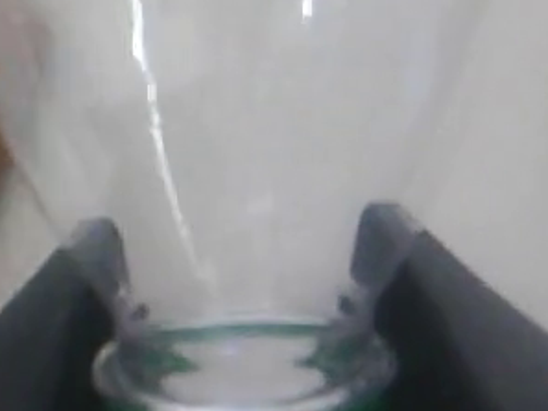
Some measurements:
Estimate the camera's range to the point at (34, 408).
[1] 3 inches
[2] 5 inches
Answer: 1
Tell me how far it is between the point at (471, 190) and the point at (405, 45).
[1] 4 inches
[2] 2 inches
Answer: 2
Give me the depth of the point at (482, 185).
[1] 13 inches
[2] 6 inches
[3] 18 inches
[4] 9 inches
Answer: 1
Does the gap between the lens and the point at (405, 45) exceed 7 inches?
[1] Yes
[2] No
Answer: 1
